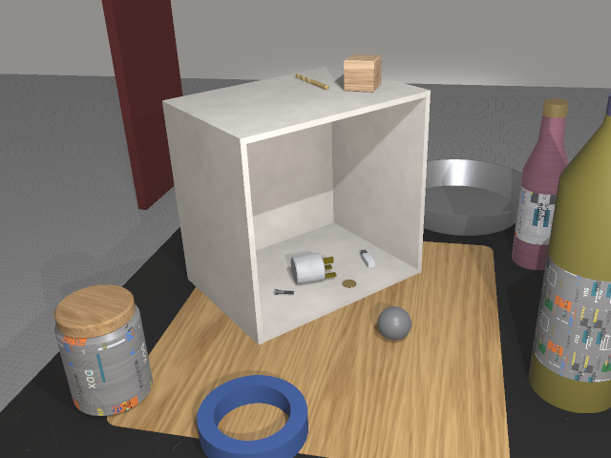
Seen from the camera, the plug at (310,268) lies at a depth of 838 millimetres.
Comparing how far the block at (363,72) and the bottle at (598,261) are from the camera, the nearer is the bottle.
The estimated depth of the spot at pixel (117,333) from the camera is 616 millimetres.
For the spot at pixel (430,205) versus the spot at pixel (502,430), closer to the camera is the spot at pixel (502,430).
The range from the camera to the spot at pixel (72,433) is 634 millimetres.
In the comparison between the spot at pixel (59,284) and the spot at pixel (366,101), the closer to the camera is the spot at pixel (366,101).
The depth of the spot at pixel (431,380) is 685 millimetres.
